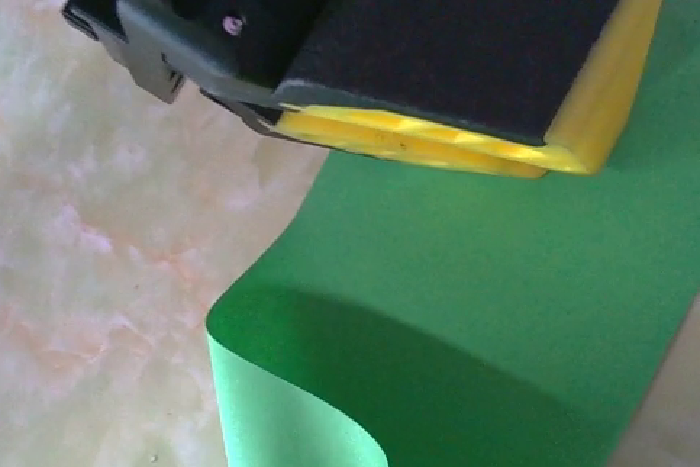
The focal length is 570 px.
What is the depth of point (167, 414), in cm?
16.3
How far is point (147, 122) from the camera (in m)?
0.196
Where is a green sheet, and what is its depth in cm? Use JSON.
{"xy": [480, 321], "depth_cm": 12.8}
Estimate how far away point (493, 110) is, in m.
0.077
